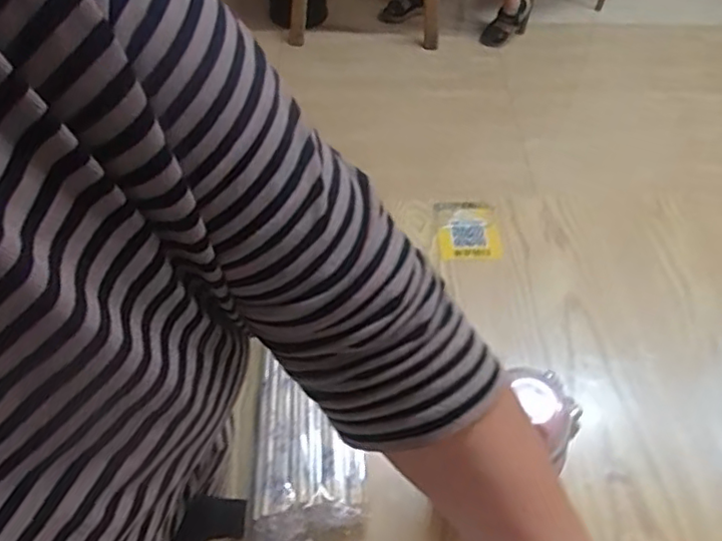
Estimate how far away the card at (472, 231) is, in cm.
75.8
